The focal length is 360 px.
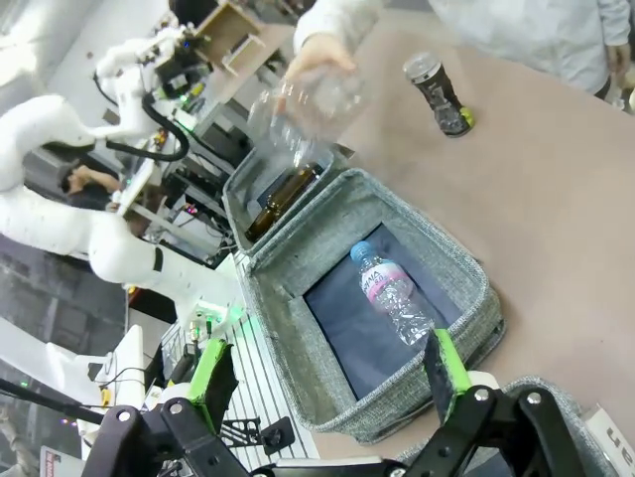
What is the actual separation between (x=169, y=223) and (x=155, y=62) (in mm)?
1715

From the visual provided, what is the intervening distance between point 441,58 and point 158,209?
2326mm

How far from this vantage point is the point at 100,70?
5.234 feet

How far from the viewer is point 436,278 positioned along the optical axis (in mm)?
416

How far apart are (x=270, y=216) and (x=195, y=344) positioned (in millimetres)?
456

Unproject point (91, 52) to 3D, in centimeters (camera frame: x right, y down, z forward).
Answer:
(-300.8, -256.7, 360.7)

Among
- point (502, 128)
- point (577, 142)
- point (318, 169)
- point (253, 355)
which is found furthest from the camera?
point (253, 355)

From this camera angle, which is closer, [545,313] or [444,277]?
[545,313]

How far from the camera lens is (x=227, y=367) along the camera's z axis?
13.4 centimetres

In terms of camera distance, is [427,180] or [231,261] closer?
[427,180]

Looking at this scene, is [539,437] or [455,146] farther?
[455,146]

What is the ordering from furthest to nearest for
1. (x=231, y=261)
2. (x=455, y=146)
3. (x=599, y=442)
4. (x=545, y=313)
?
1. (x=231, y=261)
2. (x=455, y=146)
3. (x=545, y=313)
4. (x=599, y=442)

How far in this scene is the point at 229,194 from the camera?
0.755 metres

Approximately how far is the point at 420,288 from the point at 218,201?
208.3 centimetres

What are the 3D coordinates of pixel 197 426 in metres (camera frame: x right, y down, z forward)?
(-0.035, 0.052, 0.092)

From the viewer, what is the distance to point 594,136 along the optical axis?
0.344 meters

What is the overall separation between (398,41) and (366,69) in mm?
103

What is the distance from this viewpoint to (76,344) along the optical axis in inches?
108.80

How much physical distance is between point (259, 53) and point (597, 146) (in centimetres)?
208.2

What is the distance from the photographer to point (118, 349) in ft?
3.324

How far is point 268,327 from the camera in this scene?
42.5cm

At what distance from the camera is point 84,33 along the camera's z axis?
3.411 metres

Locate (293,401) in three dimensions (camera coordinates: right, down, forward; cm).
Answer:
(-2.5, 15.2, 33.1)
